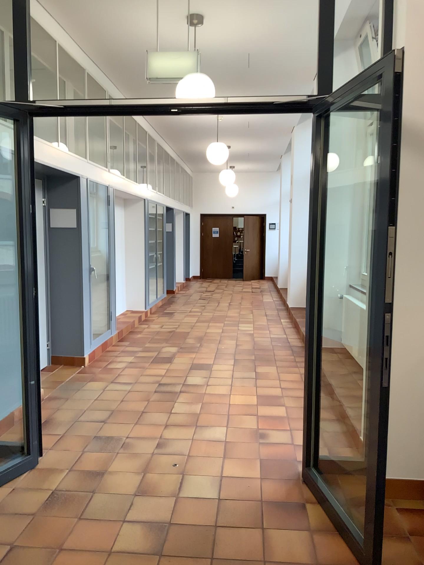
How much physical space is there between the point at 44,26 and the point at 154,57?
1.82 m

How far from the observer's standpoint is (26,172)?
3033 millimetres

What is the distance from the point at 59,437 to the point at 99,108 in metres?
2.36

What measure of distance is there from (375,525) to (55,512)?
168 centimetres

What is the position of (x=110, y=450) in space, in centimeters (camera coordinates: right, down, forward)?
(-71, 122, 331)

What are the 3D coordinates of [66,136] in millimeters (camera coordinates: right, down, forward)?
(-1534, -1478, 4984)

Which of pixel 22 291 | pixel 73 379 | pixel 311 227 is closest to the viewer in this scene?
pixel 311 227

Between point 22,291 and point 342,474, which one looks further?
point 22,291

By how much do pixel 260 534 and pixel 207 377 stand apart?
2507mm

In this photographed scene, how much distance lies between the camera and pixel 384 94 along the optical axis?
200cm

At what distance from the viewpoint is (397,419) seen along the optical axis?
2.66m

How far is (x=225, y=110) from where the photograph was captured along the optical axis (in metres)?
2.98

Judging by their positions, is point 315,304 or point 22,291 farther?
point 22,291

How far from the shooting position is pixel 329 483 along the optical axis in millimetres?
2789

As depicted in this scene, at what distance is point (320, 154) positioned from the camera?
9.23 feet

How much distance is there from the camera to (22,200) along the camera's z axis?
306 cm

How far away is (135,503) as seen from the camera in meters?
2.68

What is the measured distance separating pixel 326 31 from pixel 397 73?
39.4 inches

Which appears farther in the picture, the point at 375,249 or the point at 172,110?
the point at 172,110

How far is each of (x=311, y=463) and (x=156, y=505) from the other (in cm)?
98

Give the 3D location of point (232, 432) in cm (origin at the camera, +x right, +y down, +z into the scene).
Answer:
(16, 120, 362)

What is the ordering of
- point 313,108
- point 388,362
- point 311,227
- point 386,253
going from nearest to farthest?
point 386,253 → point 388,362 → point 313,108 → point 311,227

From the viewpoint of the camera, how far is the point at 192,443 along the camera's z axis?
11.3ft
